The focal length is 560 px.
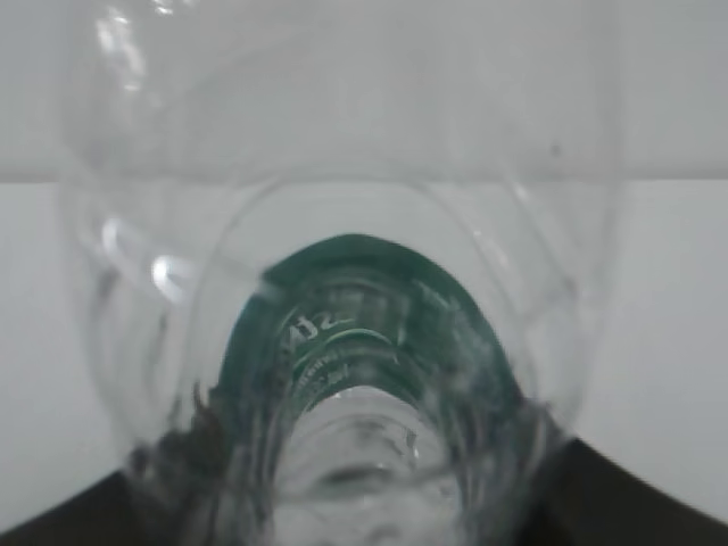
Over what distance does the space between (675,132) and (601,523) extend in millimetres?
397

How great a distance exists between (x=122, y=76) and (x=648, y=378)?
1.102 feet

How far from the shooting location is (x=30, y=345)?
0.302 meters

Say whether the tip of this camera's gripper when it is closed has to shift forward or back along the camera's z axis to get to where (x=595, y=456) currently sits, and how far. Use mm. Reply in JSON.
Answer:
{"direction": "back", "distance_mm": 43}

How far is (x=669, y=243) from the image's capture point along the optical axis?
0.329 m

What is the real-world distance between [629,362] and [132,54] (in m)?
0.330

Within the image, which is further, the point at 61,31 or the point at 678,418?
the point at 61,31

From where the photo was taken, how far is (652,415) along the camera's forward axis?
0.762 ft

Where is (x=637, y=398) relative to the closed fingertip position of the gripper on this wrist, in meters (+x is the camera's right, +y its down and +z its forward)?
(0.117, 0.037, 0.119)

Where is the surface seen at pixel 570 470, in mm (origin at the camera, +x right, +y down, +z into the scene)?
(27, 28, 73)

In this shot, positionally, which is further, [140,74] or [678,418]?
[140,74]

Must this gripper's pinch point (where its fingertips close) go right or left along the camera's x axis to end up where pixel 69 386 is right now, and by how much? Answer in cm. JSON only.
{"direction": "left", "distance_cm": 14.4}

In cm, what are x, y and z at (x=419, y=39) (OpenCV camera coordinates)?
(3.2, -12.9, 33.8)

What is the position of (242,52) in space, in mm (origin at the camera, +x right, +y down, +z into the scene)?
(-76, -122, 343)

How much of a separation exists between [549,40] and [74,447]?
0.340 metres

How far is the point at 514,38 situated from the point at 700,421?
236 millimetres

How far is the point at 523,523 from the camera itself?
71 mm

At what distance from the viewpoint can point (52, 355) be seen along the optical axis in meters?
0.294

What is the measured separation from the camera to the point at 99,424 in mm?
253

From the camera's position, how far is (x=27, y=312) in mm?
325

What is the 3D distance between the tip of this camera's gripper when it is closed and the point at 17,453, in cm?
20.3

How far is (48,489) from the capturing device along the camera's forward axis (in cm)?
22.7

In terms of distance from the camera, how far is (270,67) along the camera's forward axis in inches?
13.35

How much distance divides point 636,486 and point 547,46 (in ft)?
1.086

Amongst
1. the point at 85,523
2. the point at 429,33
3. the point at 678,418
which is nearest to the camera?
the point at 85,523

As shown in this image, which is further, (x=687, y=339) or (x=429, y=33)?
(x=429, y=33)

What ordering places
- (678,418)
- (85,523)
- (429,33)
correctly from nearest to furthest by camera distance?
(85,523), (678,418), (429,33)
